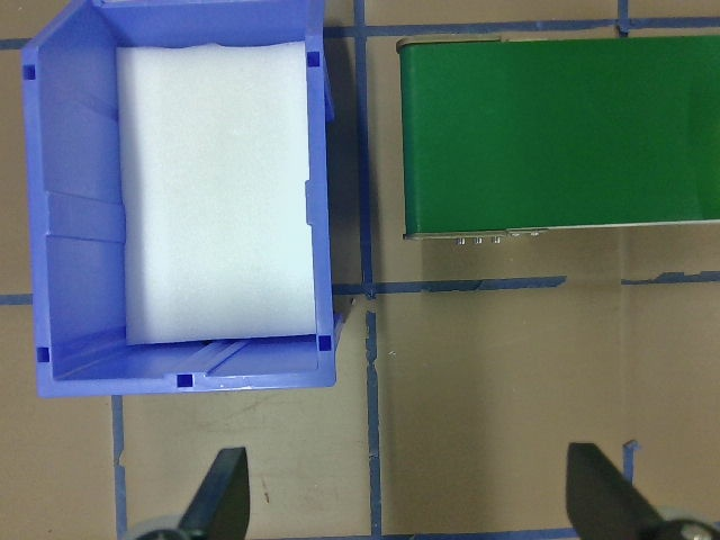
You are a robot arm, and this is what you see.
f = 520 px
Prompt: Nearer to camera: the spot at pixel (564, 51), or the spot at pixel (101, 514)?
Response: The spot at pixel (564, 51).

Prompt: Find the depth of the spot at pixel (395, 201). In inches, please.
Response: Its depth is about 19.2 inches.

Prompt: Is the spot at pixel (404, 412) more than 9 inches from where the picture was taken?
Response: yes

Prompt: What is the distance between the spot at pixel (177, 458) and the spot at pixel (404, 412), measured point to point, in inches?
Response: Roughly 8.7 inches.

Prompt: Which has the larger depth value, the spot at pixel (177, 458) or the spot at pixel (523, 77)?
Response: My answer is the spot at pixel (177, 458).

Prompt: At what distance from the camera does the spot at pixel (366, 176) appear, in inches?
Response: Depth: 19.2 inches.

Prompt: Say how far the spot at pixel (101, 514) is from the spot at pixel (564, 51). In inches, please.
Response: About 23.0 inches.

